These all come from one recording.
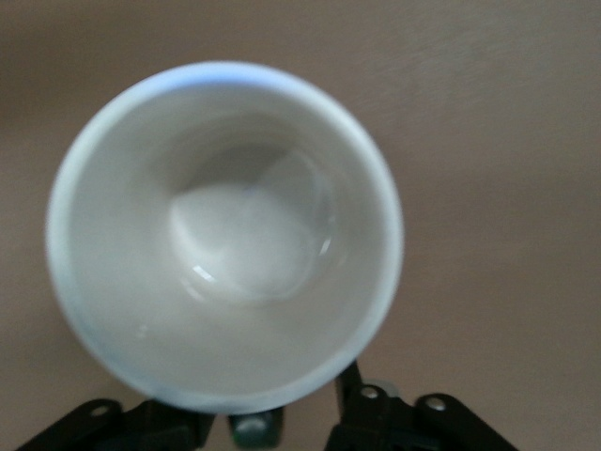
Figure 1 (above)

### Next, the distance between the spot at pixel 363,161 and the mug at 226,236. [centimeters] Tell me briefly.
roughly 7.2 cm

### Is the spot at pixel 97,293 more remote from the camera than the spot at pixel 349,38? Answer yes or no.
no

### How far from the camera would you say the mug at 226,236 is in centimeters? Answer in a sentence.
I'd say 17.0 cm.

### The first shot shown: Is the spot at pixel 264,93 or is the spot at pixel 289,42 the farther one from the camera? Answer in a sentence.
That's the spot at pixel 289,42.

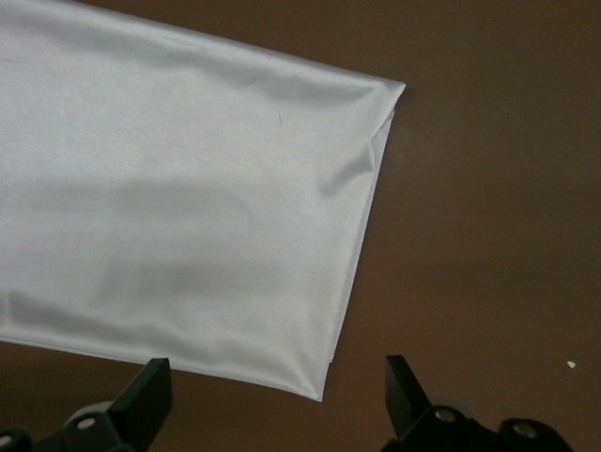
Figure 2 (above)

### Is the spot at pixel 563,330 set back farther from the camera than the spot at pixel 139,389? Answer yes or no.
yes

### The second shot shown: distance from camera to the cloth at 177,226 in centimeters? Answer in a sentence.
It's 38.4 cm away.

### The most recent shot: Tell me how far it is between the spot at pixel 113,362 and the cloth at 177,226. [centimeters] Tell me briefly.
Looks like 17.4 cm.

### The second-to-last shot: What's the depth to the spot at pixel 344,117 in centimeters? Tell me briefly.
Depth: 17.0 cm.

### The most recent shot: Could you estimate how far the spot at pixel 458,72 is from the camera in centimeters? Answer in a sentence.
The depth is 38.0 cm.

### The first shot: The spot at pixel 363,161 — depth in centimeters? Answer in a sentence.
It's roughly 16.6 cm from the lens.

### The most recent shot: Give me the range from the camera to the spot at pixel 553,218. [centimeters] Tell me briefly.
41.1 cm or so.

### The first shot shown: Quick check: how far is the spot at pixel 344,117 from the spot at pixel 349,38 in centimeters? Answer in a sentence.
It comes to 4.3 cm.

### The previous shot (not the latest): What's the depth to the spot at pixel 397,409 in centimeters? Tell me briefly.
11.3 cm, roughly.

